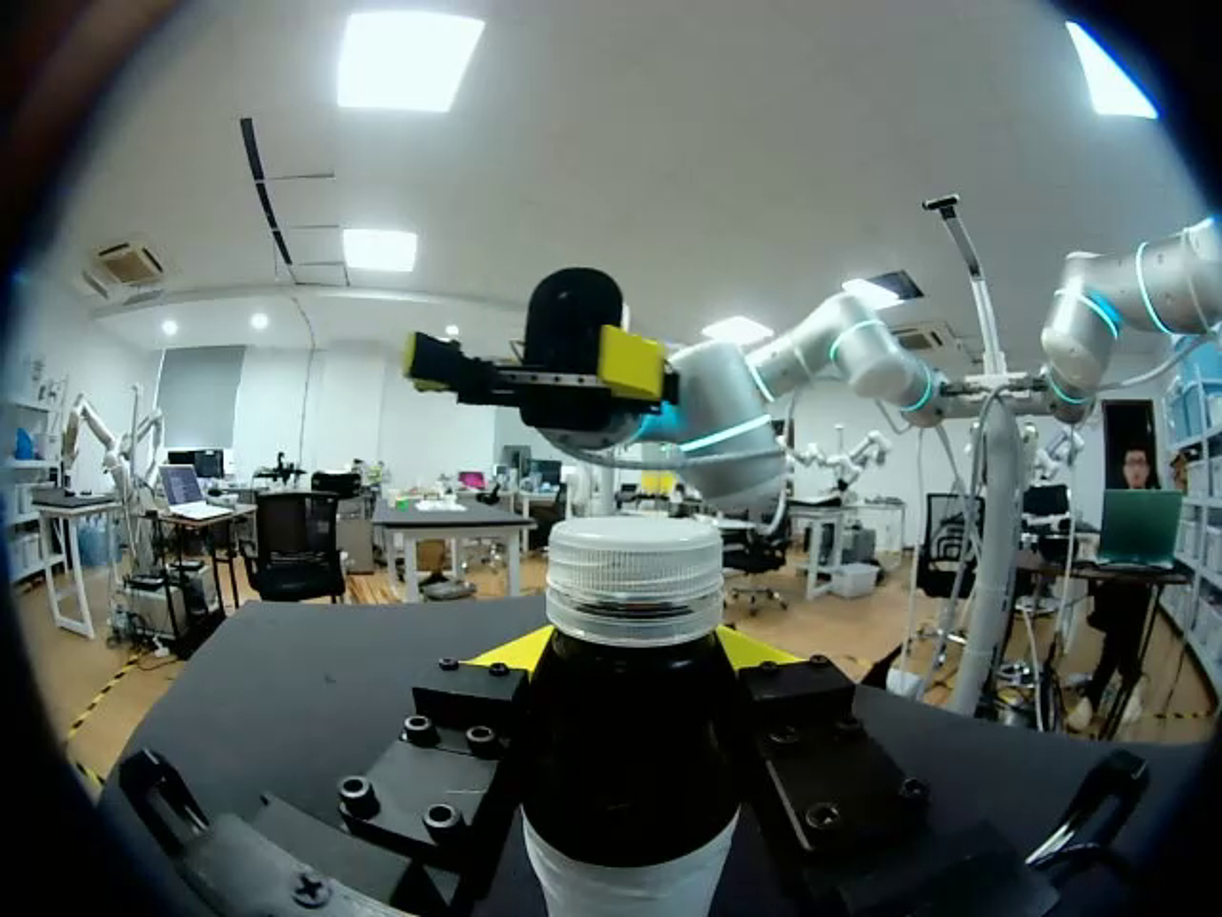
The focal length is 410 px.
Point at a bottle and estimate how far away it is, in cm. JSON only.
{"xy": [631, 767], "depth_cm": 7.6}
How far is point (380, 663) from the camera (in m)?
0.368
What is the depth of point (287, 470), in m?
1.918
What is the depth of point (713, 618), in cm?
9.3
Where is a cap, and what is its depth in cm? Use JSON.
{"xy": [634, 579], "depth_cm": 8.7}
